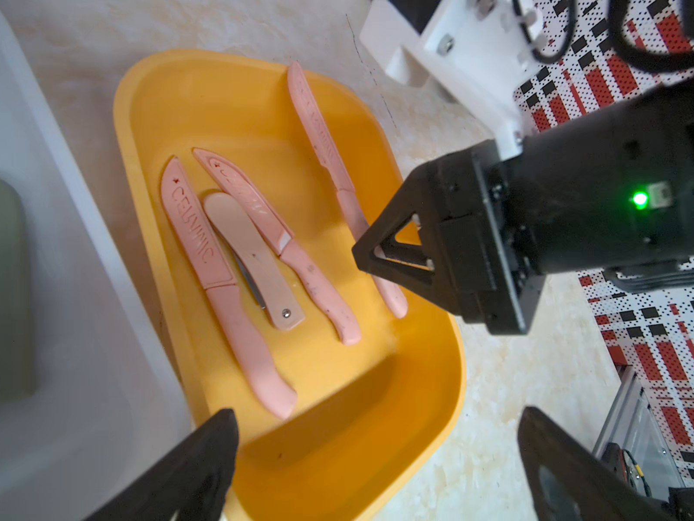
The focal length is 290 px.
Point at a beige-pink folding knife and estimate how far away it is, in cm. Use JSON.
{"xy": [249, 257], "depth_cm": 20.1}
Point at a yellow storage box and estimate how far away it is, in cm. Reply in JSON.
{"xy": [429, 361], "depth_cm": 22.5}
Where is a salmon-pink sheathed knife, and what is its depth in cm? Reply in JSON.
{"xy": [208, 270], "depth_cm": 18.5}
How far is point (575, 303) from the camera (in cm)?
49.4
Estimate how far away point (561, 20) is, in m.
0.544
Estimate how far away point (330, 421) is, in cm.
20.6
